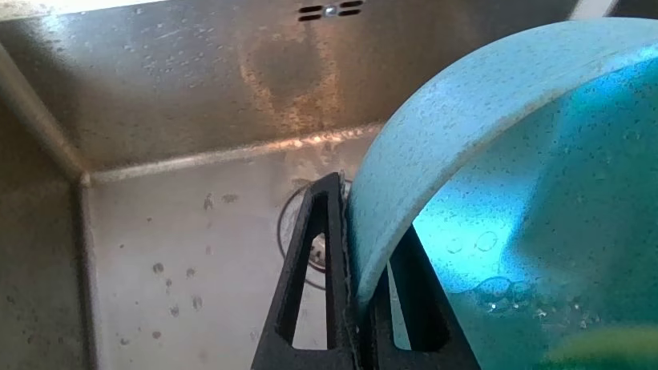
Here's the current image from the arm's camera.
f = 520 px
The range from the camera to the point at column 151, row 107 is 43.9 centimetres.
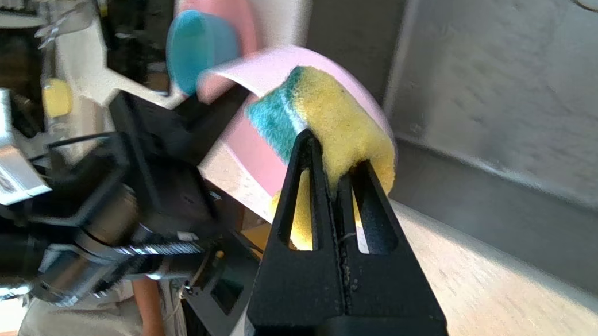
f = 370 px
The range from the camera to the salmon-pink plate at column 232, row 5 is 47.0 centimetres.
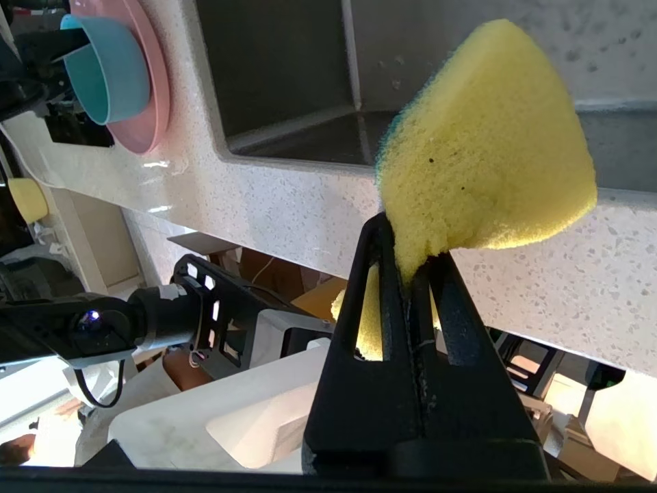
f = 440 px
The range from the camera to the point at column 334, row 20 is 55.9 centimetres.
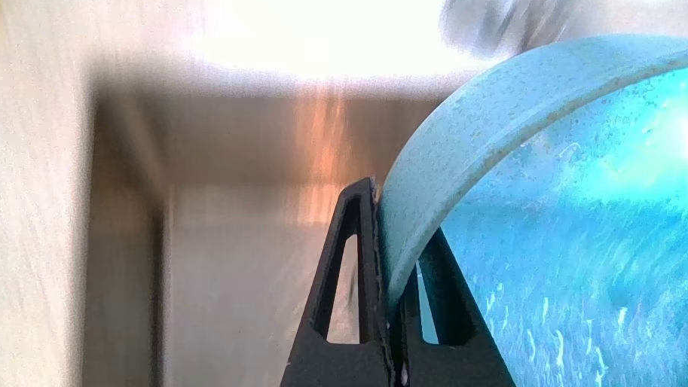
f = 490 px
The range from the camera to the point at column 239, row 293 is 46.0 centimetres.
